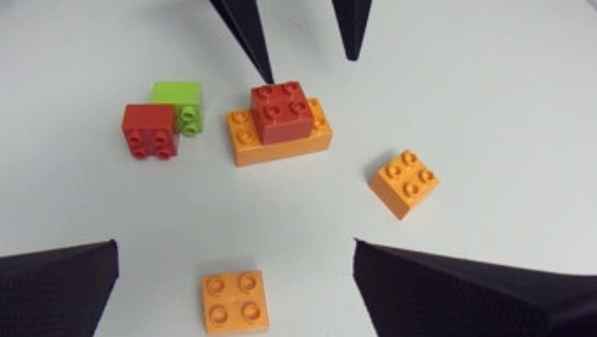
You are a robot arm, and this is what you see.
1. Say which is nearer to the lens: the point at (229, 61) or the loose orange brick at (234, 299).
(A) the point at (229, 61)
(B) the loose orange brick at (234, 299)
(B) the loose orange brick at (234, 299)
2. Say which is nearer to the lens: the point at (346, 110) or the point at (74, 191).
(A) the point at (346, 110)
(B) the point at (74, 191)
(B) the point at (74, 191)
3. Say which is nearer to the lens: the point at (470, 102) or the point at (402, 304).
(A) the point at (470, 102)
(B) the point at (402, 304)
(B) the point at (402, 304)
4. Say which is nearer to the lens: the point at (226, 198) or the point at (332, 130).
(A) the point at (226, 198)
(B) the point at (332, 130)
(A) the point at (226, 198)
